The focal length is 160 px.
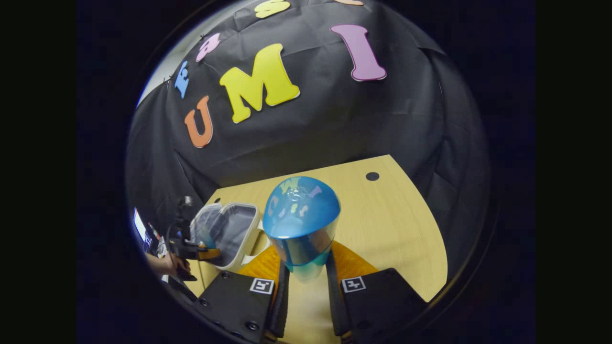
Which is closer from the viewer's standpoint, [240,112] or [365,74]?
[365,74]

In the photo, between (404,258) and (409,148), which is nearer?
(404,258)

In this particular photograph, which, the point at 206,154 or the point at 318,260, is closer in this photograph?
the point at 318,260

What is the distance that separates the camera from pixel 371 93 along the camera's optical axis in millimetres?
491

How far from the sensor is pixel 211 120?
0.644 meters

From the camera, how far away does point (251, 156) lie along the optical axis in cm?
75.8

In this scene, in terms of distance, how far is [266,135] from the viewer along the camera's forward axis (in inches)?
26.17

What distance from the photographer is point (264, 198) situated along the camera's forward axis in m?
0.705

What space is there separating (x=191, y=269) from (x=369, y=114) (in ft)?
3.439

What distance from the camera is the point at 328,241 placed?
8.5 cm

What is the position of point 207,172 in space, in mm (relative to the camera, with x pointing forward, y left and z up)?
(837, 595, 101)

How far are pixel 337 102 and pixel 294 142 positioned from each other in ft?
0.890

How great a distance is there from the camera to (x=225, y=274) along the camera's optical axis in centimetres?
7.2

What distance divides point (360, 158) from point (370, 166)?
0.299ft

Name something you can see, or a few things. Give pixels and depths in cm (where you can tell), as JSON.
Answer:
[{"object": "bench", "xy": [382, 210], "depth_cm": 43.2}, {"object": "blue-capped bottle", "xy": [301, 220], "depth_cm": 6.9}, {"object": "suitcase", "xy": [234, 234]}]

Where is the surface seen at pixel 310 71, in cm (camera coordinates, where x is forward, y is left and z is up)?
(45.9, -2.6, 50.7)

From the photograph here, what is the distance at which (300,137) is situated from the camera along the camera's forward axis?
2.159 ft

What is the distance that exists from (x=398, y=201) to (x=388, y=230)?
0.123 metres
